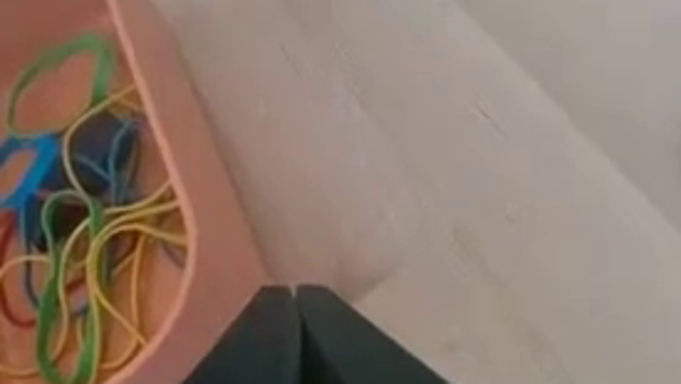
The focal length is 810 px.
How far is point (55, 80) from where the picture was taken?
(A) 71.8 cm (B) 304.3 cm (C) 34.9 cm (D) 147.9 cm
C
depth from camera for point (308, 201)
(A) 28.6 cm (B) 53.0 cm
A
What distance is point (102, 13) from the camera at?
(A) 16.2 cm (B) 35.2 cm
B
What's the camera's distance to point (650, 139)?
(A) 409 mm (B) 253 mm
B
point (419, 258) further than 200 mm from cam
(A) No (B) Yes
B
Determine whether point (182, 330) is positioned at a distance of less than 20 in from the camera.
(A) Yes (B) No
A
